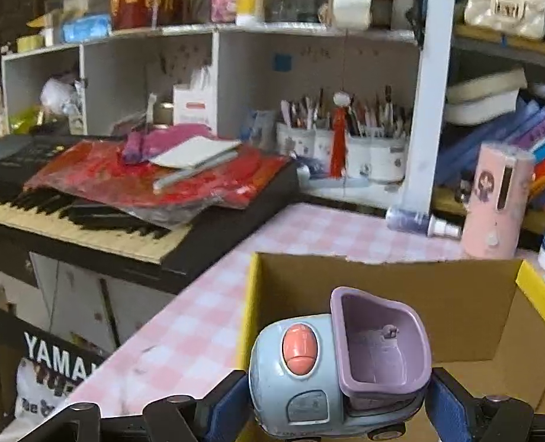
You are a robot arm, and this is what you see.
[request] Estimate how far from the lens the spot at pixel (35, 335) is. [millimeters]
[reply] approximately 996 millimetres
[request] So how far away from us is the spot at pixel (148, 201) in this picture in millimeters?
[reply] approximately 619 millimetres
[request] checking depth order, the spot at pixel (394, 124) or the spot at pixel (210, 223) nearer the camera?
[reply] the spot at pixel (210, 223)
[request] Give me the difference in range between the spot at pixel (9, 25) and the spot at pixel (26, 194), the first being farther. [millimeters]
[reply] approximately 618 millimetres
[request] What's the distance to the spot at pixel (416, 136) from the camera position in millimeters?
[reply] approximately 646 millimetres
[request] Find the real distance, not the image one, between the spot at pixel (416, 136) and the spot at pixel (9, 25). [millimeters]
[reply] approximately 1607 millimetres
